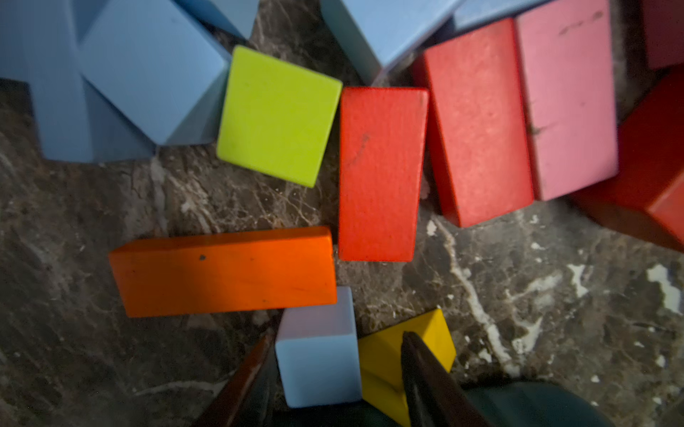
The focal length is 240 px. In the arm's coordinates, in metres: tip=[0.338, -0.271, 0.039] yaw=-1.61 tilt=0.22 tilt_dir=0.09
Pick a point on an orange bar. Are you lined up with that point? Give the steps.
Orange bar: pixel (226, 272)
Where the gripper would land: (336, 342)
Error right in the picture ~ -0.044 m
Error up in the picture ~ 0.024 m
Picture right, in the arm's axes = (cos(yaw), sin(yaw)) = (cos(-1.61), sin(-1.61)) = (-0.039, -0.999)
Picture up, in the arm's axes = (-sin(yaw), cos(yaw)) = (0.999, -0.039)
Move = error right * picture right + error up * picture up = -0.044 * (-0.039, -0.999) + 0.024 * (0.999, -0.039) = (0.026, 0.043) m
Target = tip + move = (0.338, -0.271) + (0.026, 0.043) = (0.364, -0.228) m
Distance to move = sqrt(0.026**2 + 0.043**2) = 0.050 m
Lined up (within 0.02 m)? 0.050 >= 0.02, so no
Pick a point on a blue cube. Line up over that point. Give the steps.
Blue cube: pixel (317, 365)
Where the gripper would land: (336, 342)
Error right in the picture ~ -0.007 m
Error up in the picture ~ -0.004 m
Picture right, in the arm's axes = (cos(yaw), sin(yaw)) = (cos(-1.61), sin(-1.61)) = (-0.039, -0.999)
Picture up, in the arm's axes = (-sin(yaw), cos(yaw)) = (0.999, -0.039)
Move = error right * picture right + error up * picture up = -0.007 * (-0.039, -0.999) + (-0.004) * (0.999, -0.039) = (-0.004, 0.007) m
Target = tip + move = (0.338, -0.271) + (-0.004, 0.007) = (0.334, -0.264) m
Distance to move = sqrt((-0.004)**2 + 0.007**2) = 0.008 m
Lined up already (within 0.02 m)? 0.008 < 0.02, so yes
